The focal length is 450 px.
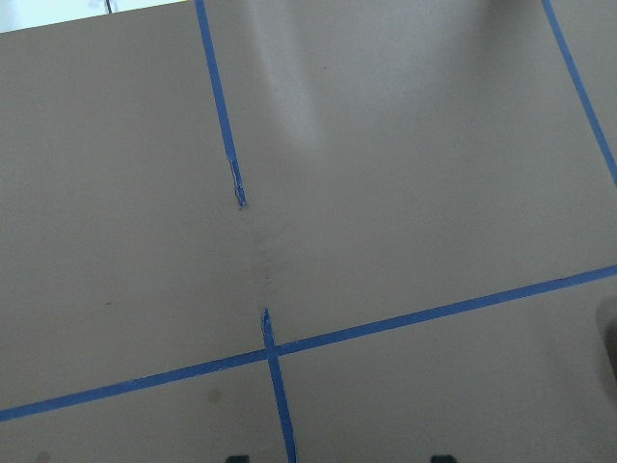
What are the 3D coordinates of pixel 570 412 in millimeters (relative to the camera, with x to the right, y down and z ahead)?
(250, 170, 427)

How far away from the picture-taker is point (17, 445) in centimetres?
40.4

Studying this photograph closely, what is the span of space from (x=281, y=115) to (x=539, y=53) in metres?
0.306

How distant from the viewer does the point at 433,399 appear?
42.6 centimetres

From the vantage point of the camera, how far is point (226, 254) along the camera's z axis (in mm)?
450

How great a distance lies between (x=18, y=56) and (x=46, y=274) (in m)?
0.249

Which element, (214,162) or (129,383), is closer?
(129,383)

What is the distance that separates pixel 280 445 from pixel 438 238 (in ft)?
0.827

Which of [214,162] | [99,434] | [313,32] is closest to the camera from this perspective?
[99,434]

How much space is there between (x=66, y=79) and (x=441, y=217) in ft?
1.411

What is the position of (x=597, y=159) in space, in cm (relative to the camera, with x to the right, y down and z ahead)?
(31.4, -8.1, 48.6)

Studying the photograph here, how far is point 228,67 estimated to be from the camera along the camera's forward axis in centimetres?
49.8

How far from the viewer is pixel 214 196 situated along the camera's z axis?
0.464 meters

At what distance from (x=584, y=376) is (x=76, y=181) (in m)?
0.544

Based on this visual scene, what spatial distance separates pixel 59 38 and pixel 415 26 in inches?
15.87

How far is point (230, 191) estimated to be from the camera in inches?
18.32

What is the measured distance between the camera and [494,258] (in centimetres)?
45.8

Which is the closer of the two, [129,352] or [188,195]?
[129,352]

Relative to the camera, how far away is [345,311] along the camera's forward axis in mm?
442

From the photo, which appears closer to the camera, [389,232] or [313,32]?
[389,232]

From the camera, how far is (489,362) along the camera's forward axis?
1.428 ft

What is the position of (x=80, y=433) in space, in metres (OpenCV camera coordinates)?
(-0.209, 0.182, 0.408)

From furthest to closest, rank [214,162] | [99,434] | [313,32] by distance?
1. [313,32]
2. [214,162]
3. [99,434]
